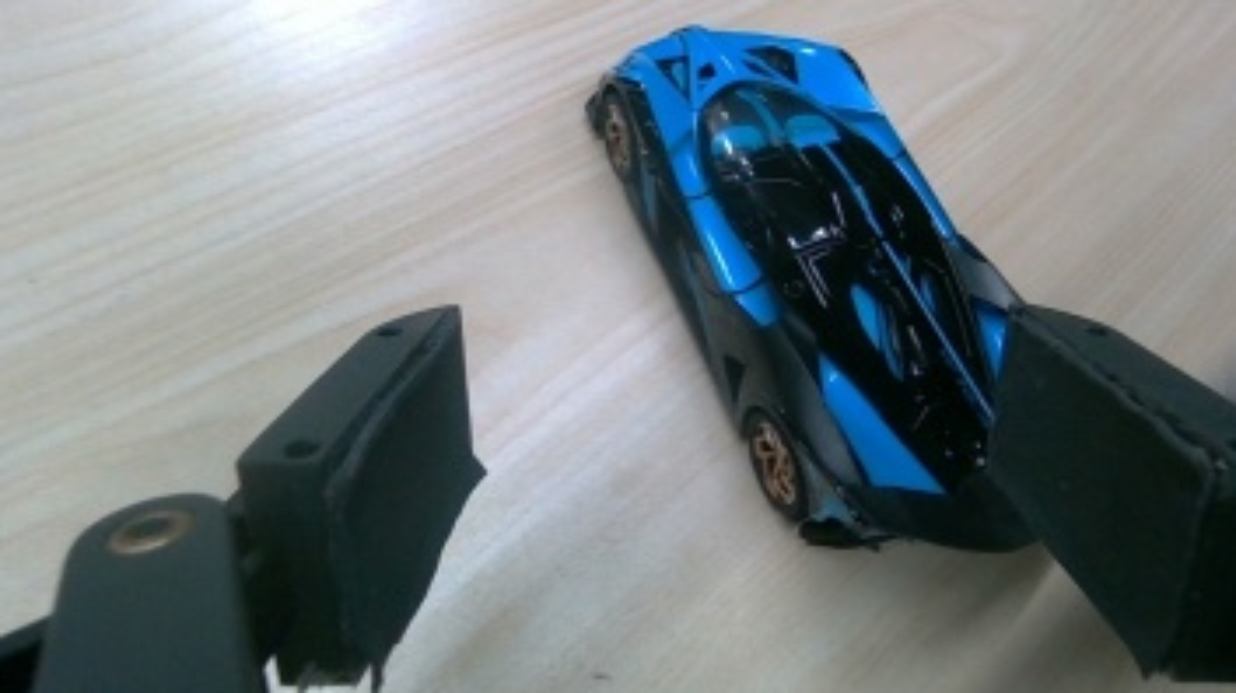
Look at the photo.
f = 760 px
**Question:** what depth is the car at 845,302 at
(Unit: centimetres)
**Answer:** 15.4

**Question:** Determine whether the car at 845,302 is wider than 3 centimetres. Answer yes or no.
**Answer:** Yes.

